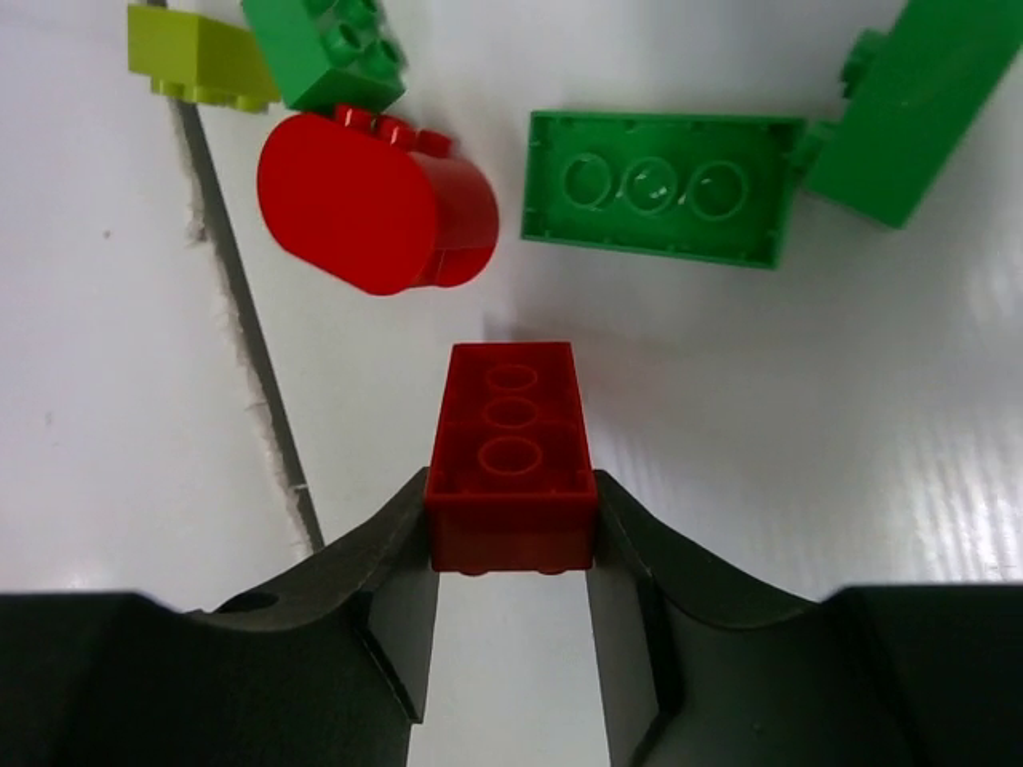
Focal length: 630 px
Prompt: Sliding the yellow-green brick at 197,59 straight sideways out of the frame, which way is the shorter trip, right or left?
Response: Left.

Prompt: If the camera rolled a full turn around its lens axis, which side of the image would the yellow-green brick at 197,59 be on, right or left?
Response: Left.

